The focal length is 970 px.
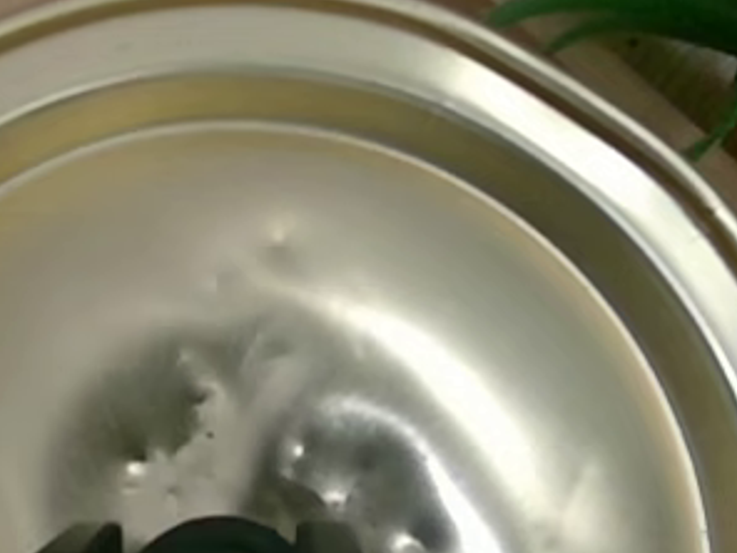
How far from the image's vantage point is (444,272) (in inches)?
5.39

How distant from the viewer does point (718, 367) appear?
13.2 cm

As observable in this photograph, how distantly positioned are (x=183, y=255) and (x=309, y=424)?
1.19 inches

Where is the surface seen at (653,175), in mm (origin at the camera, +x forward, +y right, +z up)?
(133, 38, 13)

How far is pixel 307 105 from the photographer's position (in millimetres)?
136

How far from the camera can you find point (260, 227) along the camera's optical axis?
0.451ft

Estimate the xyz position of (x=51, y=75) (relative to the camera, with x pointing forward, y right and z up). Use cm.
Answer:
(13.2, -4.4, 2.8)

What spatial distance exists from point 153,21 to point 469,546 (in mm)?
85

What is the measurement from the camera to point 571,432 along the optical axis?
0.449 ft

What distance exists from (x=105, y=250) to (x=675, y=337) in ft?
0.264

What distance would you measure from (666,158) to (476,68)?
0.091 feet

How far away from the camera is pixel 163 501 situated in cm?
13.7

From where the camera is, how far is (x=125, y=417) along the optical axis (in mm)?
138

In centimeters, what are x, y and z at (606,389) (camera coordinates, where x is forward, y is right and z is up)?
(13.7, 3.3, -1.6)

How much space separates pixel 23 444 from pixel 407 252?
0.062 m

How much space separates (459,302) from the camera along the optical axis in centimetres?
13.7

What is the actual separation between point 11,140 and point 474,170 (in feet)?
0.212

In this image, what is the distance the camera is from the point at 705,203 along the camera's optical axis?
0.131 m
